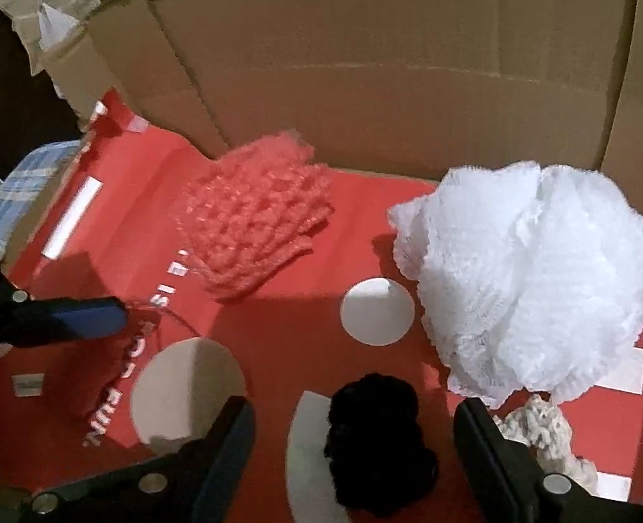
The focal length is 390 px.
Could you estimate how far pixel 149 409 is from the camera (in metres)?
0.15

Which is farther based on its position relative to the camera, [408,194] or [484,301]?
[408,194]

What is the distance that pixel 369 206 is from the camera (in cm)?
19.8

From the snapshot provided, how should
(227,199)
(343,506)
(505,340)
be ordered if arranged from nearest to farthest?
(505,340) → (343,506) → (227,199)

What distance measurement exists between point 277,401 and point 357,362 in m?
0.04

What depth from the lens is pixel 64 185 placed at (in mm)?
208

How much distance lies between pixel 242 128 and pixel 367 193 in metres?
0.09

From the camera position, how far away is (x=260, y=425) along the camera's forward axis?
0.491 feet

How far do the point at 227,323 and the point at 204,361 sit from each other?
3.1cm

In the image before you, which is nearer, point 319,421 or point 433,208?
point 433,208

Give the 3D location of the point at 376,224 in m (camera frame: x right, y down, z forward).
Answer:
(0.027, -0.018, 0.190)

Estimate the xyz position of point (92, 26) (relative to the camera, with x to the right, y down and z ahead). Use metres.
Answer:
(-0.144, -0.150, 0.182)

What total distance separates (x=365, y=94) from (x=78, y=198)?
188 mm

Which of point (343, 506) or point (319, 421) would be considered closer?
point (343, 506)

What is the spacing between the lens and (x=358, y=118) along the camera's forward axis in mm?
182

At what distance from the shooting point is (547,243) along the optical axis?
94 millimetres

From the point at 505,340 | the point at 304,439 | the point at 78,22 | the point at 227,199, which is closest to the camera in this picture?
the point at 505,340

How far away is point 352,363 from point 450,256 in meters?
0.07

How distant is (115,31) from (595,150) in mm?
258

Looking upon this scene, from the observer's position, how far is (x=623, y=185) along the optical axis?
13.4cm

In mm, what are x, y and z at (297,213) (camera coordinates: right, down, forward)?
(-10, -21, 169)

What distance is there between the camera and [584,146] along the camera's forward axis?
13.3 centimetres

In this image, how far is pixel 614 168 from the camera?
13.0cm
